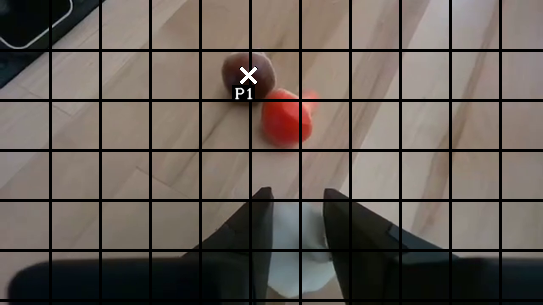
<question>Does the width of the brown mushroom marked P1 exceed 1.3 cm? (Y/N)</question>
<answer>Y.</answer>
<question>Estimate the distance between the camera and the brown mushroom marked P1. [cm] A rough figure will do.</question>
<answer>13 cm.</answer>
